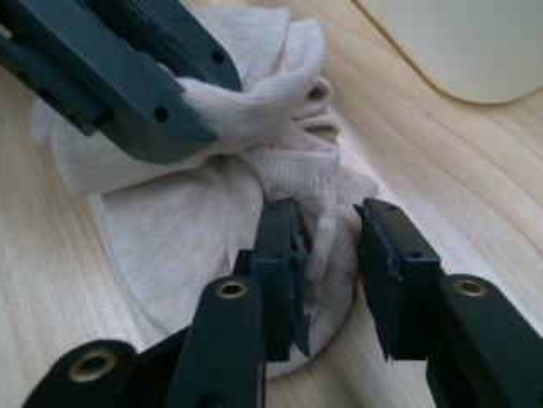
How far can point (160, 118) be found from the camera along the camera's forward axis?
0.244 feet

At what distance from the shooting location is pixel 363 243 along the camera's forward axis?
88 mm

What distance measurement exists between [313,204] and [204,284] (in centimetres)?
3.5

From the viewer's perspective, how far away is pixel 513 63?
112 millimetres

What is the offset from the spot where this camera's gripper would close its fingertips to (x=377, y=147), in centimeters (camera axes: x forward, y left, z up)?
(1.9, -2.2, 2.7)

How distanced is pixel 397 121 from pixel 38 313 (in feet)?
0.435

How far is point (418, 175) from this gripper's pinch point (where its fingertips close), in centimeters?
4.0

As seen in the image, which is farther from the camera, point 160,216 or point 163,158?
point 160,216

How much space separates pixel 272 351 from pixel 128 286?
0.177 ft

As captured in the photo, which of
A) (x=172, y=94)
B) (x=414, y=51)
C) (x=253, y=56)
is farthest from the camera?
(x=414, y=51)

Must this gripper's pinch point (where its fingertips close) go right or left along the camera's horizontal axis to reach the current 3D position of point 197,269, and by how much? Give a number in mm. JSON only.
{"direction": "left", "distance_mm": 36}

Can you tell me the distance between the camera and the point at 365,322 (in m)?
0.103

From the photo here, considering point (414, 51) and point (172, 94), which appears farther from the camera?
point (414, 51)

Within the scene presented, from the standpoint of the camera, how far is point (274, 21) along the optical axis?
97 mm

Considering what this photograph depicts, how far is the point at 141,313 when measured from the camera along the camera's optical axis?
0.106 meters

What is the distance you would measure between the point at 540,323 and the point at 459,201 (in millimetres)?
43

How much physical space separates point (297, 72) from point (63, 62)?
0.148 feet

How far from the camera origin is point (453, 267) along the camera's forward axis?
110 mm

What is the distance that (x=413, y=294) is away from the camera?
6.4cm

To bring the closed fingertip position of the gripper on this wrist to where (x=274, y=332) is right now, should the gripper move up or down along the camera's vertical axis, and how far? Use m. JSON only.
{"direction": "down", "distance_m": 0.016}

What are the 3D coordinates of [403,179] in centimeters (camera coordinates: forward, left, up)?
(12.4, -4.5, 0.8)

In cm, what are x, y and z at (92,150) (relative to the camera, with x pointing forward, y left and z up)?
(9.8, 4.6, 1.4)

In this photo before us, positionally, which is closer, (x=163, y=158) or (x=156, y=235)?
(x=163, y=158)

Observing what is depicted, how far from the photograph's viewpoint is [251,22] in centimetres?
9.8

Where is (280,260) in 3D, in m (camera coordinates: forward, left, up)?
(0.063, -0.002, -0.010)

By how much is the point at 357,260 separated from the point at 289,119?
0.039m

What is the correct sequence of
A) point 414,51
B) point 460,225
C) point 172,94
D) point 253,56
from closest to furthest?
point 172,94
point 253,56
point 460,225
point 414,51
